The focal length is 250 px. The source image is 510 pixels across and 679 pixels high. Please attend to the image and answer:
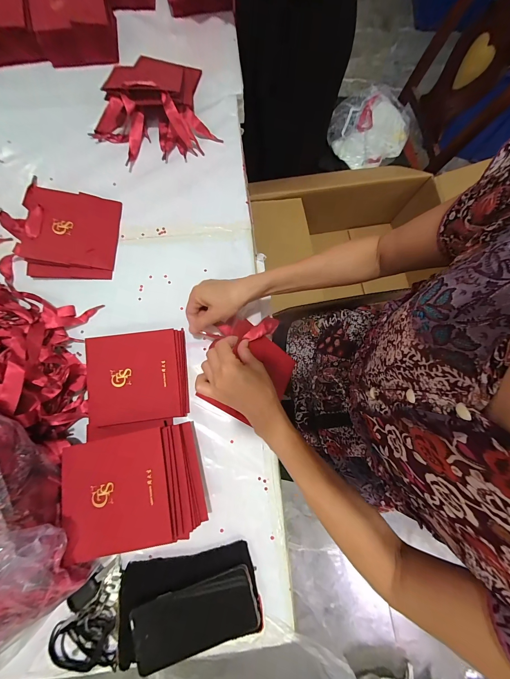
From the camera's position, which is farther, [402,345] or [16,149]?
[16,149]

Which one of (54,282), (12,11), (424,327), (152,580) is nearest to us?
(424,327)

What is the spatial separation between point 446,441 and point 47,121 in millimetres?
854

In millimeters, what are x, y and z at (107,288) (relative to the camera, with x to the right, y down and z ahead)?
(-269, -94, 461)

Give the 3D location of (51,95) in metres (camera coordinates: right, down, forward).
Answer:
(-0.433, -0.520, 0.538)

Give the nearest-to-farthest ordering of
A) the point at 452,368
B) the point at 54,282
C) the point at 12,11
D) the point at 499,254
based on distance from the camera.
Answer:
the point at 499,254
the point at 452,368
the point at 54,282
the point at 12,11

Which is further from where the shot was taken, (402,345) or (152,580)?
(152,580)

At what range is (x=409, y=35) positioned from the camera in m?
1.57

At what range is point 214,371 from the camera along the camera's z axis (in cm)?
34.7

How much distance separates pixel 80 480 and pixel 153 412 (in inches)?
4.79

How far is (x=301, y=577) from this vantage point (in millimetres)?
1087

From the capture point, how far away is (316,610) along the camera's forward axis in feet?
3.44

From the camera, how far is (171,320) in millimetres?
462

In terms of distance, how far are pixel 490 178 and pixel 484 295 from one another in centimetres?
12.5

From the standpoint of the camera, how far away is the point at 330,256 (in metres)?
0.38

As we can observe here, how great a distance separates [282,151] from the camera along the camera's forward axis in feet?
3.44

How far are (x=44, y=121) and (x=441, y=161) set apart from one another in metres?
1.16

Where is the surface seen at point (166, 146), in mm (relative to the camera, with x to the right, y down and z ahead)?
(-179, -389, 509)

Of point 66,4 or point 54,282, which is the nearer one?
point 54,282

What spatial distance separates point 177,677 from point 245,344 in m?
0.49

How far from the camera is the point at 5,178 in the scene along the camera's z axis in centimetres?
49.2

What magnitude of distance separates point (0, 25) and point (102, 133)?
1.030ft

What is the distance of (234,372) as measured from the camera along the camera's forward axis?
32.0 cm
